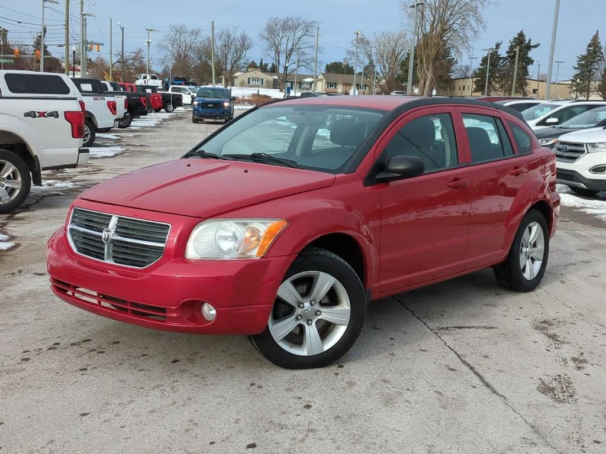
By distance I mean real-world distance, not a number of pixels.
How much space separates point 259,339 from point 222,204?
2.67 ft

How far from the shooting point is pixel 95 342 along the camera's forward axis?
4.25 metres

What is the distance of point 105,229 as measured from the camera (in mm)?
3686

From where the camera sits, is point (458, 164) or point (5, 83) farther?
point (5, 83)

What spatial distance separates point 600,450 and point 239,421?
177cm

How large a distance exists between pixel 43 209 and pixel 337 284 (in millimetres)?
6604

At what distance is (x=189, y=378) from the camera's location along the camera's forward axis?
3.74 metres

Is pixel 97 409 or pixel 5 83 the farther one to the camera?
pixel 5 83

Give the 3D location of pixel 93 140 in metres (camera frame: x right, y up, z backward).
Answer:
(-6.26, 2.59, -19.14)

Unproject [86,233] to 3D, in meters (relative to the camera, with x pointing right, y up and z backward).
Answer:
(-1.31, -0.04, -3.86)

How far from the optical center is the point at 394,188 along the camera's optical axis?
4.29 m

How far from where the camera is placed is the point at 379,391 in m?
3.67

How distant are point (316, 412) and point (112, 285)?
1325mm

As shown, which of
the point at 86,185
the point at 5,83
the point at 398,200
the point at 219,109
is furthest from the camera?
the point at 219,109

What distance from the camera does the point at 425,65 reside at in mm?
65812

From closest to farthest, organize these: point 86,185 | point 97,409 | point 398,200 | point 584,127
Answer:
point 97,409 < point 398,200 < point 86,185 < point 584,127

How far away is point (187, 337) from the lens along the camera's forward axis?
4355 millimetres

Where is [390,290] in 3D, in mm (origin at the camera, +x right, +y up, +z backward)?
(599, -437, -4406)

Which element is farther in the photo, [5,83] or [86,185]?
[86,185]

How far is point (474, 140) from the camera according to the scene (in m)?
5.13

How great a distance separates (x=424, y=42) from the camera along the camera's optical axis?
65.3 meters

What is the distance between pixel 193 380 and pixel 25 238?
444cm

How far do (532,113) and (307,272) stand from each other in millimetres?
15475
